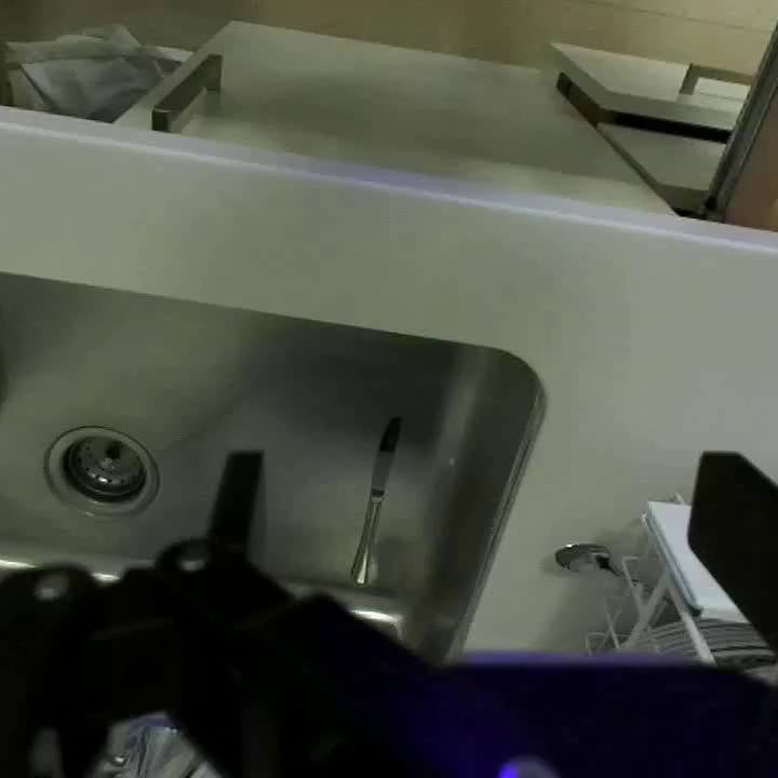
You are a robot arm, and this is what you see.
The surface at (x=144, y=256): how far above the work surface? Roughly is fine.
About 0 mm.

